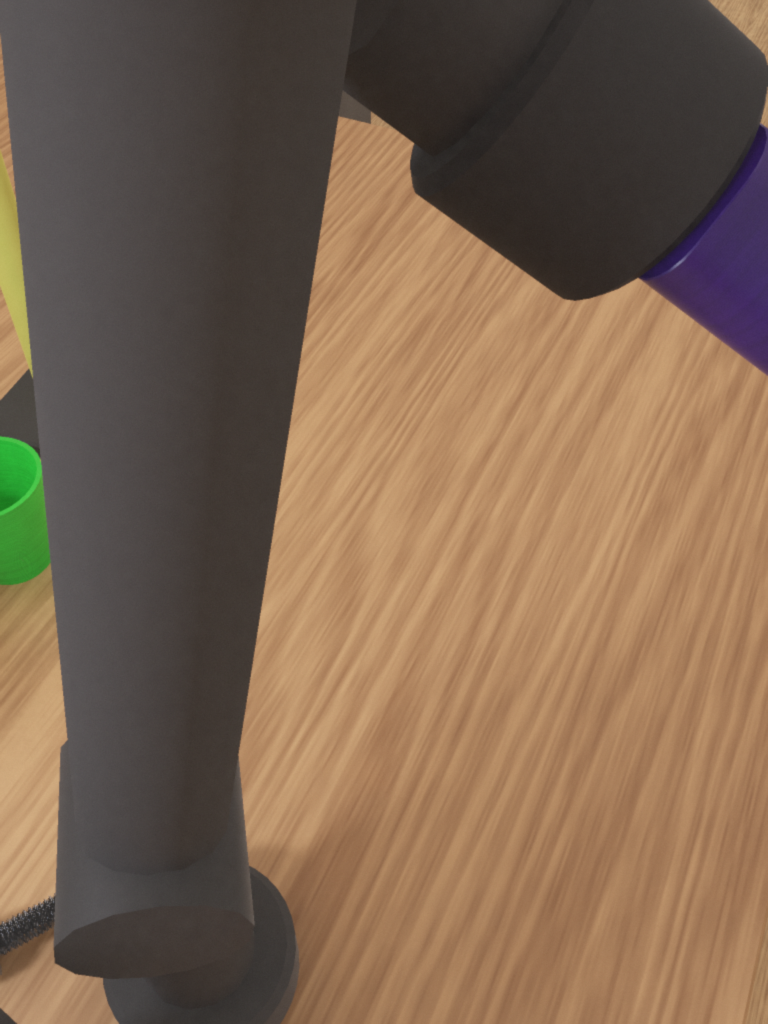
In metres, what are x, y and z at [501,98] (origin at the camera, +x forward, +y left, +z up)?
(0.202, -0.024, 0.084)

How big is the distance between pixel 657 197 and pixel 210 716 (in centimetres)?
17.2

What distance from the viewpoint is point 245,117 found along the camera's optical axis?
0.470ft

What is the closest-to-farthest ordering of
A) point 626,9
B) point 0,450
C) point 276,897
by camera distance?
1. point 626,9
2. point 276,897
3. point 0,450

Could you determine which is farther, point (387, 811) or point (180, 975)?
point (387, 811)

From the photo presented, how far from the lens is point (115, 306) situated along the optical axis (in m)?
0.165

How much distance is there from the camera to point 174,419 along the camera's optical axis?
0.183m

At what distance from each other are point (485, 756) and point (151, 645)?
1.223ft

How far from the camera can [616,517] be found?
691 mm

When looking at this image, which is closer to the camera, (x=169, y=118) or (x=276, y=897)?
(x=169, y=118)

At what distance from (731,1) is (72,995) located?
3.003 metres

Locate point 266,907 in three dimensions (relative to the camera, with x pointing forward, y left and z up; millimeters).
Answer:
(481, 57, -192)

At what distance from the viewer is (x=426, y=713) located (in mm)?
590

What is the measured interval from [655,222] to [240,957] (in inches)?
14.53

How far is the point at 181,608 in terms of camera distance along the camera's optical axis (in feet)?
0.743

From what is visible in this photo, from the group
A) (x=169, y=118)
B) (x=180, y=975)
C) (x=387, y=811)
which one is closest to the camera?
(x=169, y=118)

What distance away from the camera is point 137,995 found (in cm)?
45.5

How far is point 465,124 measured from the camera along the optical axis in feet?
0.687

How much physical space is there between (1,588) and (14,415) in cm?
15.1

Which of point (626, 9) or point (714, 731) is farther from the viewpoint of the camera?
point (714, 731)

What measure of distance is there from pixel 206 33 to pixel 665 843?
1.659 ft

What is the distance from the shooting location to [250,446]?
0.198 m

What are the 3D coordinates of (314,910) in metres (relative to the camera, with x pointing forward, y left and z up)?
(0.515, 0.036, -0.207)
